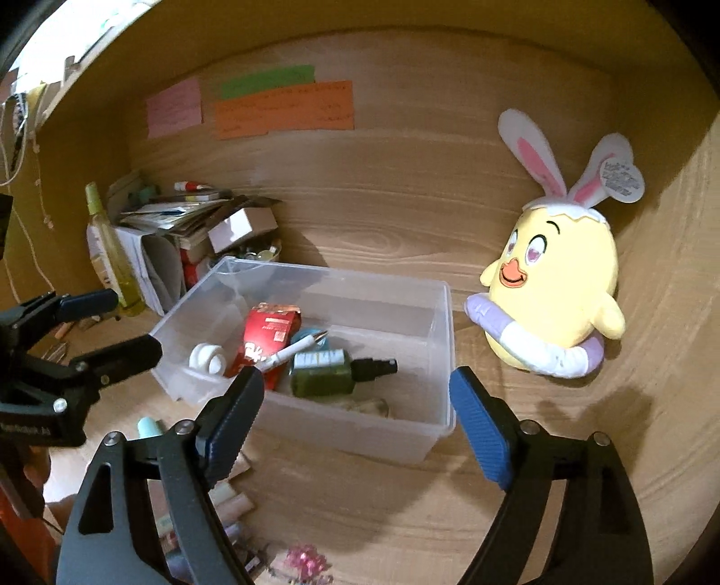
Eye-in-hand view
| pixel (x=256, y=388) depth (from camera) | 99 millimetres. |
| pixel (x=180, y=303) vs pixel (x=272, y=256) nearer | Pixel (x=180, y=303). |
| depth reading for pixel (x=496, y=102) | 221 millimetres. |
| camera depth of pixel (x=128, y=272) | 317 millimetres. |
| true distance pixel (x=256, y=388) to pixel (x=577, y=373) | 236 millimetres. |
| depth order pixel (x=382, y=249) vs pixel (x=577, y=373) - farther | Pixel (x=382, y=249). |
